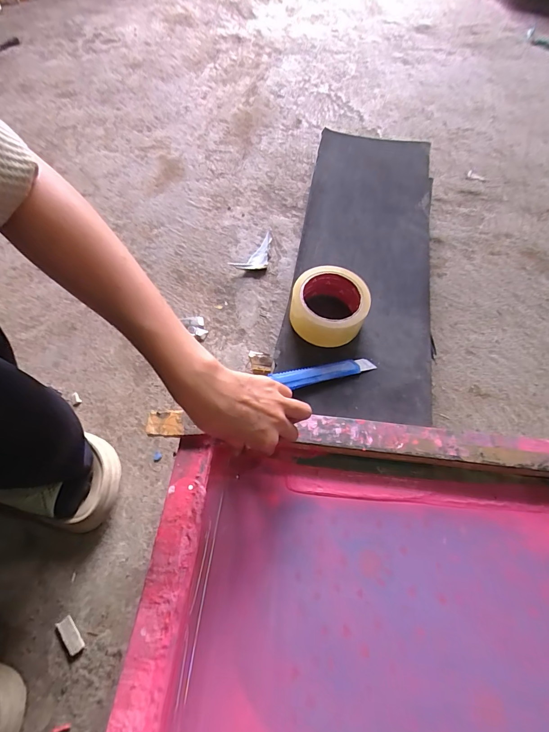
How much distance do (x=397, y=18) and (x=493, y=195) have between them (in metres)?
0.997

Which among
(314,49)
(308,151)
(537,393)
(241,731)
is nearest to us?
(241,731)

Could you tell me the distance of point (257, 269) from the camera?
58.1cm

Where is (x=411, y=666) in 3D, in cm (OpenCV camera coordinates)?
(11.9, 26.2, 29.7)

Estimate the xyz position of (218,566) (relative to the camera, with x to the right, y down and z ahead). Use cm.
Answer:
(-5.2, 18.8, 32.1)

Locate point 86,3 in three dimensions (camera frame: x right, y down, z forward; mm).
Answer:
(-677, -1305, 1231)

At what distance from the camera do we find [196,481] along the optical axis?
0.340 metres

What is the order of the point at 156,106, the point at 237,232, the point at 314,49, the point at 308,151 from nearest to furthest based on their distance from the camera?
the point at 237,232
the point at 308,151
the point at 156,106
the point at 314,49

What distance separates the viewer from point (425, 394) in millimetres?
420

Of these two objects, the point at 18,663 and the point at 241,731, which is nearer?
the point at 241,731

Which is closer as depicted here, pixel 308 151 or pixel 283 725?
pixel 283 725

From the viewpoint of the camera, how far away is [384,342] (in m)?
0.456

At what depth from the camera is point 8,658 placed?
346 mm

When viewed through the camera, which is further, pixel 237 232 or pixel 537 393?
pixel 237 232

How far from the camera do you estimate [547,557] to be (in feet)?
1.121

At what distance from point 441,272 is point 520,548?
0.425 meters

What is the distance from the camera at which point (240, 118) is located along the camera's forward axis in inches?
33.50

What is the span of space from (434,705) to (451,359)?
1.285ft

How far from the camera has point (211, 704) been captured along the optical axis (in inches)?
11.05

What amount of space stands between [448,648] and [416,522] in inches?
4.05

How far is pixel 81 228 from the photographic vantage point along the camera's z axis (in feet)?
0.821

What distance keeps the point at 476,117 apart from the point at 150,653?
46.33 inches

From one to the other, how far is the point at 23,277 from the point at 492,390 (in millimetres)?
777
